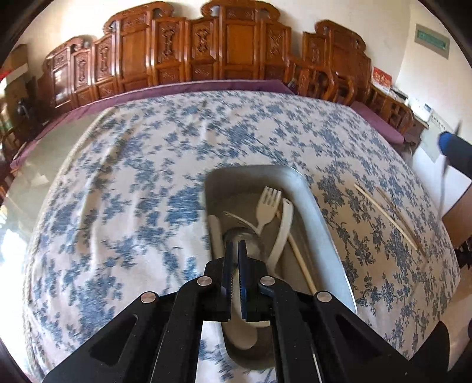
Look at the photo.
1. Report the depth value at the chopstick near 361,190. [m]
about 0.283 meters
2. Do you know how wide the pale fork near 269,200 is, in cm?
about 2.6 centimeters
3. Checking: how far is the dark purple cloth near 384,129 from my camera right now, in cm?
about 77.8 centimeters
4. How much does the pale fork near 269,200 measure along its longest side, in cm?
about 6.4 centimeters
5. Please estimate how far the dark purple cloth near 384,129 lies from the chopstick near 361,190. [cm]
about 94.3 centimeters
